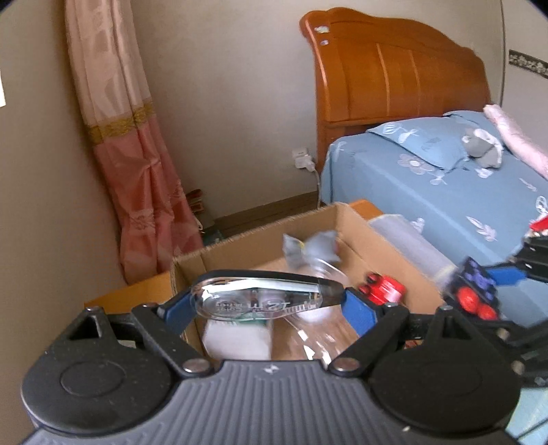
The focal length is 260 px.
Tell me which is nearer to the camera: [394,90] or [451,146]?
[451,146]

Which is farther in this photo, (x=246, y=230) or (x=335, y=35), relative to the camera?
(x=246, y=230)

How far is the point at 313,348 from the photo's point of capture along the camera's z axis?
0.818ft

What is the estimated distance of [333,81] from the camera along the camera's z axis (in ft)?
2.984

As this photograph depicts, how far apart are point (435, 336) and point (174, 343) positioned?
0.282ft

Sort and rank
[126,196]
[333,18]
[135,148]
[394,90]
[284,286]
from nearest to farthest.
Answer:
[284,286]
[135,148]
[126,196]
[333,18]
[394,90]

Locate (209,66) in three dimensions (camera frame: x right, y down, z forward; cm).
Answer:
(-24.6, -66.1, 85.8)

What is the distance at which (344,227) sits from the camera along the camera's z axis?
36.7 centimetres

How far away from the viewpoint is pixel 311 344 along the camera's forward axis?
0.829 ft

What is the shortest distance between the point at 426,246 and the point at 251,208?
1.035m

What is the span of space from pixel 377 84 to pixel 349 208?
3.255 ft

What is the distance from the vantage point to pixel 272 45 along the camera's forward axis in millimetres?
884

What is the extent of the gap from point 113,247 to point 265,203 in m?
0.812

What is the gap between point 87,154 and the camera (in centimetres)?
60.8

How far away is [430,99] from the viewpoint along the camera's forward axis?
111.0 centimetres

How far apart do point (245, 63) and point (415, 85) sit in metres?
0.899

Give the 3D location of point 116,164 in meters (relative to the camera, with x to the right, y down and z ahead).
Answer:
(-0.465, -0.197, 0.653)

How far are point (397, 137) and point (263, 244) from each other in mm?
893

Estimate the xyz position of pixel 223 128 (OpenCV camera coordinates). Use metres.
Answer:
(-0.202, -0.441, 1.035)

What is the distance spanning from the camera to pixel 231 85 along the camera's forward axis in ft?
3.086

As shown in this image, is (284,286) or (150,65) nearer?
(284,286)

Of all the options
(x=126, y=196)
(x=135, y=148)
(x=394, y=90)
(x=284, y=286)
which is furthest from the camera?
(x=394, y=90)

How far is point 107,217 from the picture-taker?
693 mm
